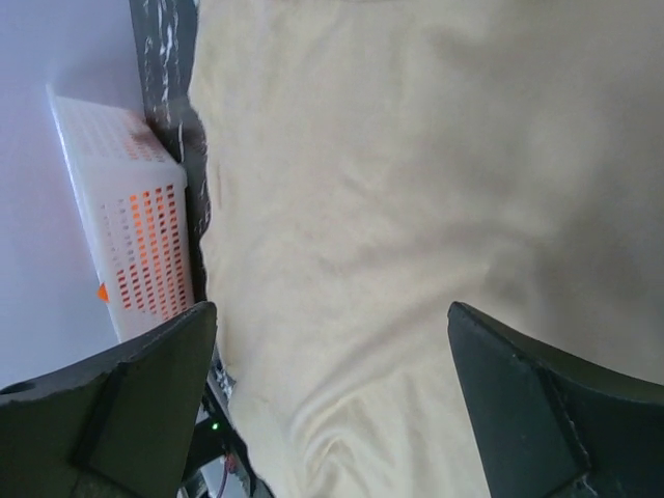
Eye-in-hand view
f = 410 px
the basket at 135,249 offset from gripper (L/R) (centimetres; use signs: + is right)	-21.9
